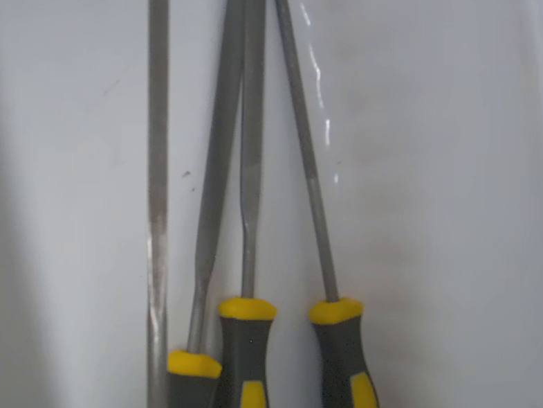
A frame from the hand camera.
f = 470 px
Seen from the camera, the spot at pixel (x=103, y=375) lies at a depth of 12.5 centimetres.
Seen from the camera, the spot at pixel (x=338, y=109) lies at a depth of 16.3 centimetres.
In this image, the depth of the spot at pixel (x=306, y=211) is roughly 16.2 centimetres.
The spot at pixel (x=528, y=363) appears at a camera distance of 13.2 centimetres.
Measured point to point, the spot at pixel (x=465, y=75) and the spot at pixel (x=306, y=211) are 5.6 centimetres apart.
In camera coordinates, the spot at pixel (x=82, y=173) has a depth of 12.6 centimetres.
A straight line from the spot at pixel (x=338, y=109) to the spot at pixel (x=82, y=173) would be 8.5 centimetres long.
